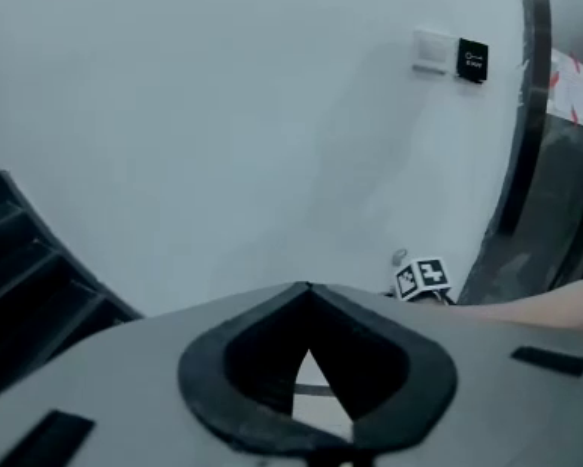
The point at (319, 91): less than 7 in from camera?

no

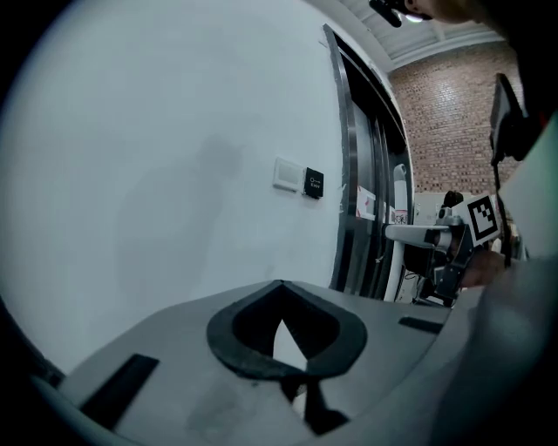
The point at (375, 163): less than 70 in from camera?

yes

